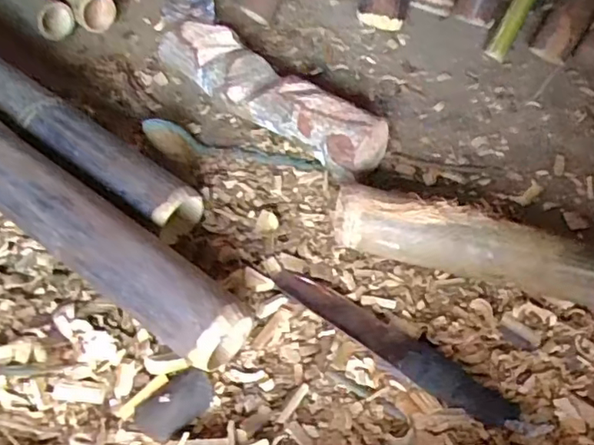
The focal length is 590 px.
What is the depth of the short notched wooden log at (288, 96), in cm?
71.9
